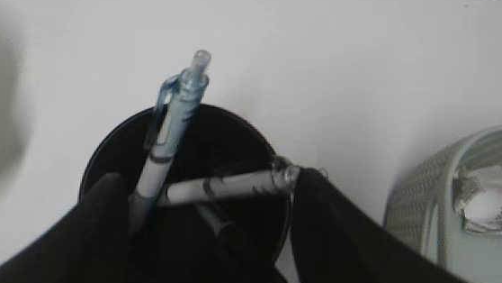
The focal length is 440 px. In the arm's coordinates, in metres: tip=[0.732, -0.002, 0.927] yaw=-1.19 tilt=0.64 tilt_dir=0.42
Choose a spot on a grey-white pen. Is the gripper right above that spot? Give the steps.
Grey-white pen: pixel (228, 186)
Spot straight below the gripper: (214, 207)
Offset right in the picture ≈ 0.006 m
Offset up in the picture ≈ 0.009 m
Picture right, in the arm's axes = (cos(yaw), sin(yaw)) = (cos(-1.19), sin(-1.19)) = (0.372, -0.928)
Picture up, in the arm's axes = (-sin(yaw), cos(yaw)) = (0.928, 0.372)
Move = offset right * picture right + offset up * picture up = 0.006 * (0.372, -0.928) + 0.009 * (0.928, 0.372) = (0.011, -0.002) m
Target = tip + move = (0.732, -0.002) + (0.011, -0.002) = (0.743, -0.004) m
Distance to move = sqrt(0.011^2 + (-0.002)^2) = 0.011 m
Lined up (within 0.02 m)? 0.011 < 0.02, so yes
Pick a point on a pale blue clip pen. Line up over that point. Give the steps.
Pale blue clip pen: pixel (169, 139)
Spot straight below the gripper: (214, 207)
Offset right in the picture ≈ -0.017 m
Offset up in the picture ≈ 0.026 m
Picture right, in the arm's axes = (cos(yaw), sin(yaw)) = (cos(-1.19), sin(-1.19)) = (0.372, -0.928)
Picture up, in the arm's axes = (-sin(yaw), cos(yaw)) = (0.928, 0.372)
Move = offset right * picture right + offset up * picture up = -0.017 * (0.372, -0.928) + 0.026 * (0.928, 0.372) = (0.018, 0.025) m
Target = tip + move = (0.732, -0.002) + (0.018, 0.025) = (0.750, 0.023) m
Distance to move = sqrt(0.018^2 + 0.025^2) = 0.031 m
Lined up to begin with (within 0.02 m)? 0.031 >= 0.02, so no
